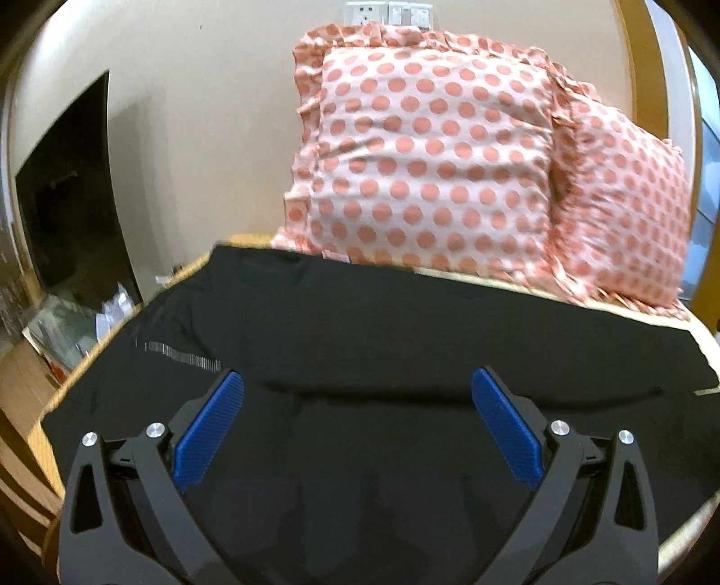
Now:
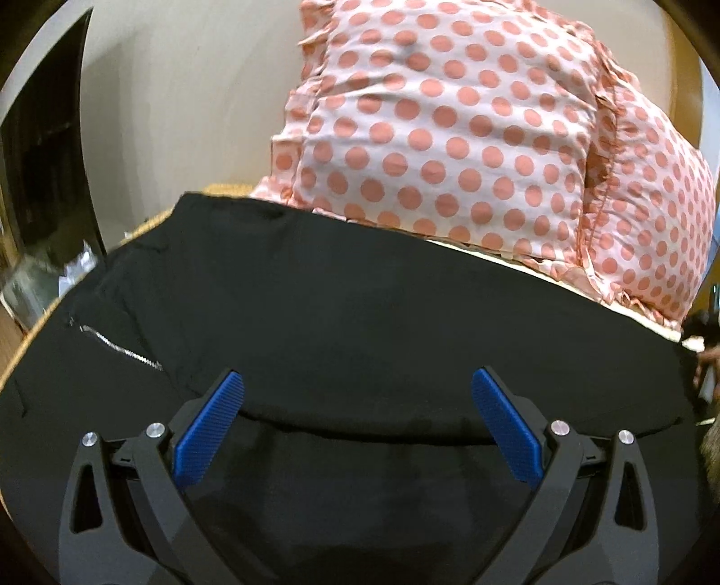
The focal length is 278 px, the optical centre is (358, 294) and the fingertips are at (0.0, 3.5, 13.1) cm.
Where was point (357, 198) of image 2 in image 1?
[356, 241]
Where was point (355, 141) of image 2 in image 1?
[349, 197]
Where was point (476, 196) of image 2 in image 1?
[449, 229]
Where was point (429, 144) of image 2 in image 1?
[407, 192]
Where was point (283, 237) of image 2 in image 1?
[301, 276]
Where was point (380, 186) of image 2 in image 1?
[372, 230]
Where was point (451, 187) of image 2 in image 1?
[428, 225]
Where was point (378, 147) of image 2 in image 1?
[367, 200]
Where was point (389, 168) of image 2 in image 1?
[378, 215]
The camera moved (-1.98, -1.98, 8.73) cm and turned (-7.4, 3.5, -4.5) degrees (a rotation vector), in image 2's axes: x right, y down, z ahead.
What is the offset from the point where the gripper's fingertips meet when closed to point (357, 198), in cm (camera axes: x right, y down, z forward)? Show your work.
Match in image 1: (356, 241)
Lens distortion: small
Without the rotation = (356, 241) rotated by (7.4, -3.5, 4.5) degrees = (344, 202)
Disparity in x = 344 − 357 = -13 px
Pixels from centre = 344 − 358 = -14 px
Depth = (focal length × move right − pixels from centre × move ahead) ÷ disparity = (278 × (-1.98) − (-14) × 8.73) ÷ (-13) = (-550.44 − (-122.22)) ÷ (-13) = -428.22 ÷ (-13) = 32.9 cm
Right of the camera ≈ -0.1 cm
Down from the camera ≈ -11.8 cm
Offset = (right, down, depth) − fingertips = (-0.1, -11.8, 32.9) − (0.0, 3.5, 13.1) = (-0.1, -15.3, 19.8) cm
Is that point where the fingertips would close? no
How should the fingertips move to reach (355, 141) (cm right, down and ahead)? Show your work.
Match in image 1: (349, 197)
Lens distortion: significant, but it mostly cancels in the depth
Without the rotation = (349, 197) rotated by (7.4, -3.5, 4.5) degrees = (341, 153)
Disparity in x = 341 − 355 = -14 px
Pixels from centre = 341 − 358 = -17 px
Depth = (focal length × move right − pixels from centre × move ahead) ÷ disparity = (278 × (-1.98) − (-17) × 8.73) ÷ (-14) = (-550.44 − (-148.41)) ÷ (-14) = -402.03 ÷ (-14) = 28.7 cm
Right of the camera ≈ -0.4 cm
Down from the camera ≈ -17.6 cm
Offset = (right, down, depth) − fingertips = (-0.4, -17.6, 28.7) − (0.0, 3.5, 13.1) = (-0.4, -21.1, 15.6) cm
Is that point where the fingertips would close? no
